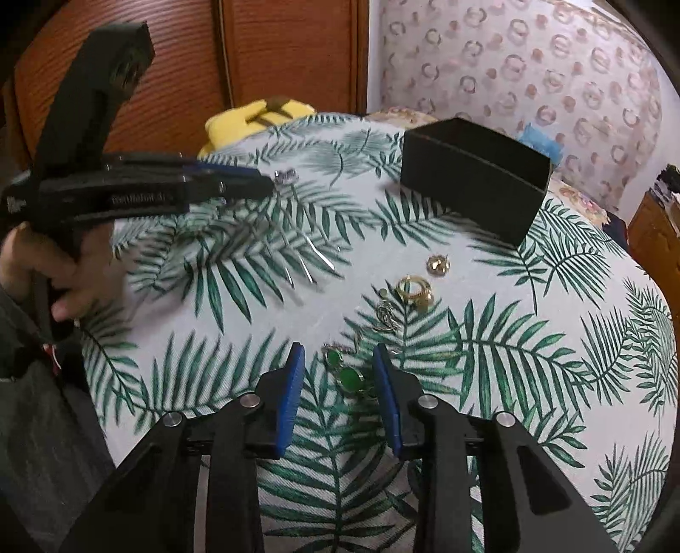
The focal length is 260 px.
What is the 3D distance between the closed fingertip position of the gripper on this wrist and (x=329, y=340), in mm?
14

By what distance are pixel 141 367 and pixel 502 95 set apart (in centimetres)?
224.7

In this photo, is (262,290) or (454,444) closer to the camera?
(454,444)

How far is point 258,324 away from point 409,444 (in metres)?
0.11

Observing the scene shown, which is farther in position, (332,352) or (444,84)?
(444,84)

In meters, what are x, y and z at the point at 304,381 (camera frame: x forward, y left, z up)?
(0.124, 0.017, -0.047)

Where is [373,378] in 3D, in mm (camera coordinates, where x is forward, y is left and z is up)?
(125, -17, -46)

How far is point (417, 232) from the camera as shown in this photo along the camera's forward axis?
0.19 meters

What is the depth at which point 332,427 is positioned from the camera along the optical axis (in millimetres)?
110

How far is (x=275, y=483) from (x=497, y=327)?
0.15m

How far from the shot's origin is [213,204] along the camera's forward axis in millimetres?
226

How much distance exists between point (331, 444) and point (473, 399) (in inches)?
2.95

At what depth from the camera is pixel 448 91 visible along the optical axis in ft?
4.88

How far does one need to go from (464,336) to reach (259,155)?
1.000 feet

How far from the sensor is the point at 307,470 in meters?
0.10

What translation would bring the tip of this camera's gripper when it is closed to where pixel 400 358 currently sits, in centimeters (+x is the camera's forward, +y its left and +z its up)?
(0.2, -3.1, -0.1)

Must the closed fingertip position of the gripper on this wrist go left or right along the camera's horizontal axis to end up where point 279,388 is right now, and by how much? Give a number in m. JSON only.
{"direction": "left", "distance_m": 0.022}

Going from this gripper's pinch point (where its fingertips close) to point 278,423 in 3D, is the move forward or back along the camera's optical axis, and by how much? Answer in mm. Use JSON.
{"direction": "back", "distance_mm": 58}

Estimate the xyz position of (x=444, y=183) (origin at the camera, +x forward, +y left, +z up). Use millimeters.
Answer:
(199, -90, 88)

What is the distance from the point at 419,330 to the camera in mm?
141

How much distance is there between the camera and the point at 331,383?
124 millimetres

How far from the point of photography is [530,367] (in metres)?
0.12

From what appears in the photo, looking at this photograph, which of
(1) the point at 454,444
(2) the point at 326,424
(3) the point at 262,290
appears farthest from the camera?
(3) the point at 262,290

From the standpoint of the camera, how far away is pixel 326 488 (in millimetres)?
92

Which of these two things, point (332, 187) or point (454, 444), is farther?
point (332, 187)

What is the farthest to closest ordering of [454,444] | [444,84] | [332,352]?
[444,84] > [332,352] > [454,444]

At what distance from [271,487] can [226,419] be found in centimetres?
5.6
